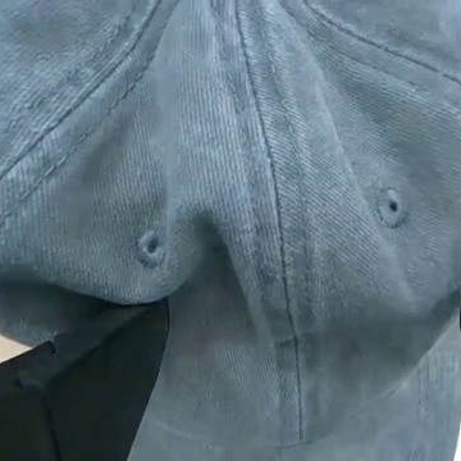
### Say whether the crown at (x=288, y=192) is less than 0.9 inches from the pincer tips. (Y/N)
N

